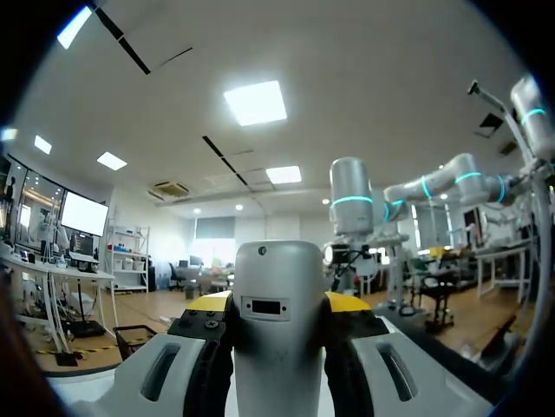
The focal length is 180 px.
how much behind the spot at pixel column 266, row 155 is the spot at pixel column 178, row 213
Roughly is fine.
2.4 m
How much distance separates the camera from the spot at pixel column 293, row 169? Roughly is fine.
3.3 m
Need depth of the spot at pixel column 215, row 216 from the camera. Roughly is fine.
5.6 m
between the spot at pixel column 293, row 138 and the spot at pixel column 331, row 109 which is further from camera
the spot at pixel column 293, row 138
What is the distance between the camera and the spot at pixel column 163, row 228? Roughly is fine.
4.8 m
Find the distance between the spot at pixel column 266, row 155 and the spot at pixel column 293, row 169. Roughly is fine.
0.7 m
